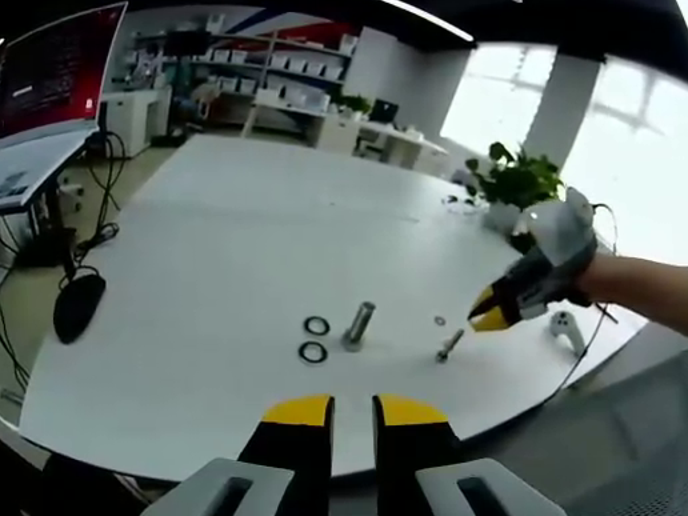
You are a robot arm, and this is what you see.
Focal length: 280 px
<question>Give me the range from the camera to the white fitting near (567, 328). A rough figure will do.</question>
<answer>481 mm</answer>
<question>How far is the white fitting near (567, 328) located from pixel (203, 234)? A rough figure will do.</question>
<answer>787 mm</answer>
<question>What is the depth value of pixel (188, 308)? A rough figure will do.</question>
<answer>327 mm</answer>
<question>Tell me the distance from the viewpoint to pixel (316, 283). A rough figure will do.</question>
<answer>441 mm</answer>
